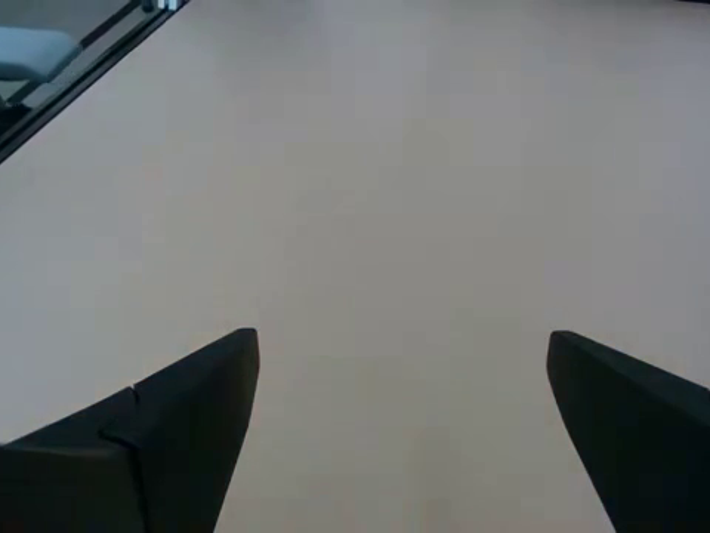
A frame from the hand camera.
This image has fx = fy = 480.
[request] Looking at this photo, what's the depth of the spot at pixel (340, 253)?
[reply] ~9.6 inches.
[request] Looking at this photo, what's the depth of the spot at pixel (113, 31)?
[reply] ~15.9 inches.
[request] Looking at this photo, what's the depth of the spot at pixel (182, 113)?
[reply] ~13.0 inches.
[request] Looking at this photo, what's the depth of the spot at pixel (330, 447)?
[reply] ~7.3 inches.
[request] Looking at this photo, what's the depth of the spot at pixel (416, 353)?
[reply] ~8.2 inches.
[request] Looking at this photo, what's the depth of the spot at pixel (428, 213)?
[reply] ~10.1 inches.
